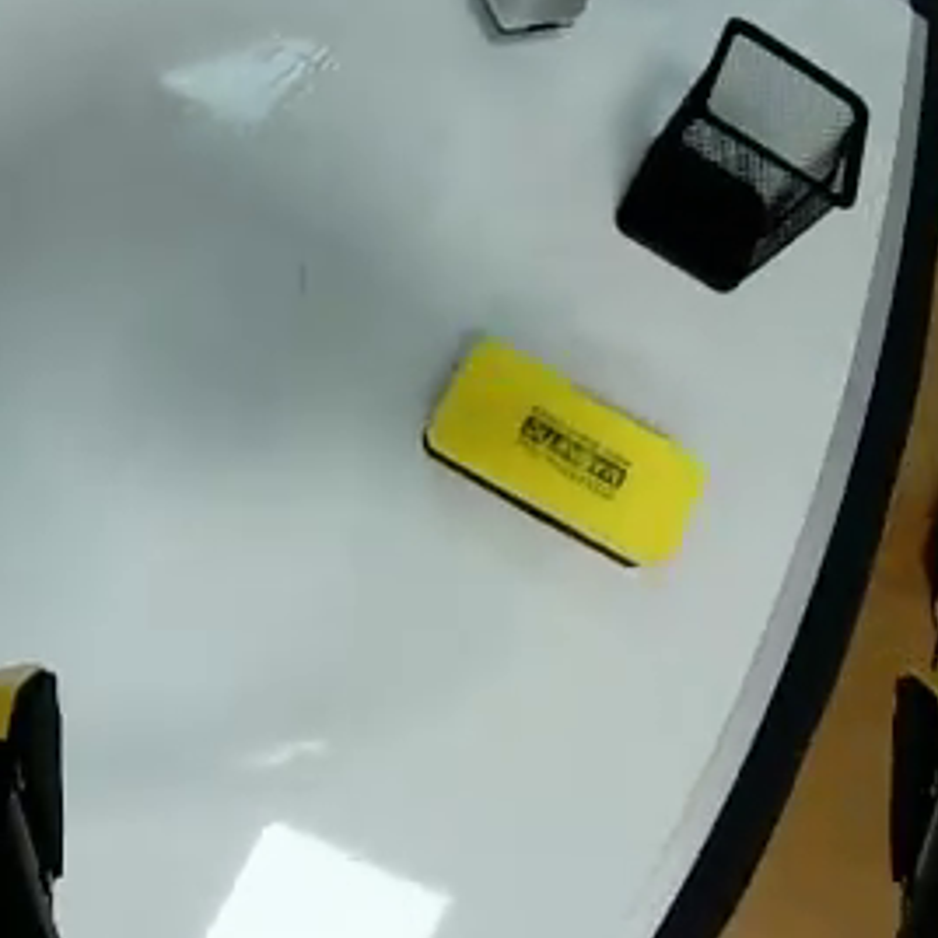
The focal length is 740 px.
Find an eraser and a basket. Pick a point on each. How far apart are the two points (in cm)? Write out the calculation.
Eraser: at (565, 449), depth ≈ 28.5 cm
Basket: at (747, 148), depth ≈ 26.8 cm
Difference in the image plane ≈ 13.8 cm
Depth difference = 28.5 − 26.8 = 1.7 cm
Distance = √(difference in the image plane² + depth difference²) = √(13.8² + 1.7²) = 13.9 cm
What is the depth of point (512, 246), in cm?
33.9
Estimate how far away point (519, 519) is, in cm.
29.7
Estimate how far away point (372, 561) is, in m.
0.279
